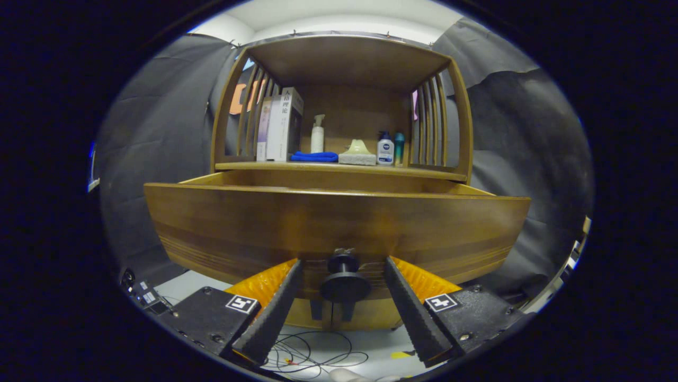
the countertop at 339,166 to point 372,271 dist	20.2 centimeters
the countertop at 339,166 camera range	29.0 centimeters
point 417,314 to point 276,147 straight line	51.1 centimeters
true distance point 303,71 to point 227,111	33.2 centimeters
